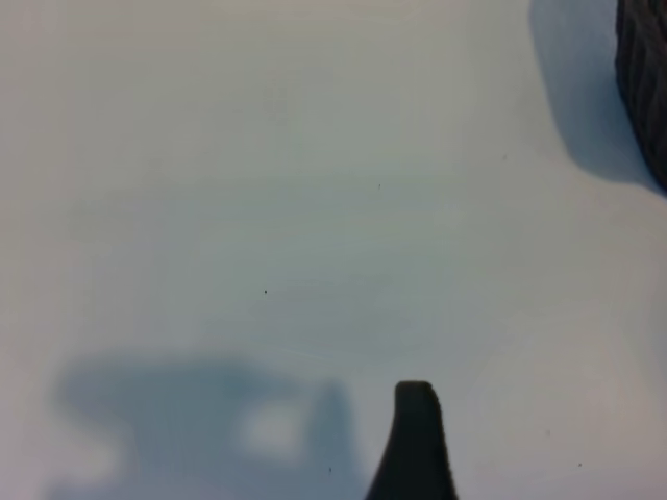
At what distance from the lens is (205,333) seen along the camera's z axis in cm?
29.4

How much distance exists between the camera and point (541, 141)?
351mm

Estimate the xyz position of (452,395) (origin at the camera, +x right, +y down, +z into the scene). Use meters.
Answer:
(0.058, 0.082, 0.278)

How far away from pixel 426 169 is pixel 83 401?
0.235 meters

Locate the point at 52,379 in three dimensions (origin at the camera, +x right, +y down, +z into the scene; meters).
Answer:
(-0.150, 0.075, 0.283)

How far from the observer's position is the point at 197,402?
0.278m

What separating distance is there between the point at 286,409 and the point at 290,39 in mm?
263

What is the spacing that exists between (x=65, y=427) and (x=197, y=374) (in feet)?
0.223

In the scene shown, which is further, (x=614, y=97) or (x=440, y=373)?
(x=614, y=97)

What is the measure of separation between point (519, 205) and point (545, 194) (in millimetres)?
19

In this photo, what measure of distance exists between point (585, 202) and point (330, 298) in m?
0.167

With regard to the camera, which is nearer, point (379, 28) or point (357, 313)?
point (357, 313)

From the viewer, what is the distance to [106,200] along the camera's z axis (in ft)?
1.095

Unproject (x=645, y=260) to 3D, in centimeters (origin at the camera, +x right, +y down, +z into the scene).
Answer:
(17.6, 1.4, 31.3)

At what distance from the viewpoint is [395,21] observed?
40.5 centimetres

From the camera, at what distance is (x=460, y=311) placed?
299 mm

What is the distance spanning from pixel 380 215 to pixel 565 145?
0.131 meters

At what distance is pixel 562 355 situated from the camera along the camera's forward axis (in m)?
0.288

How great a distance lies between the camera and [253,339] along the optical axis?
0.961 ft

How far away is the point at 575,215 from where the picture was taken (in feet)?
1.071
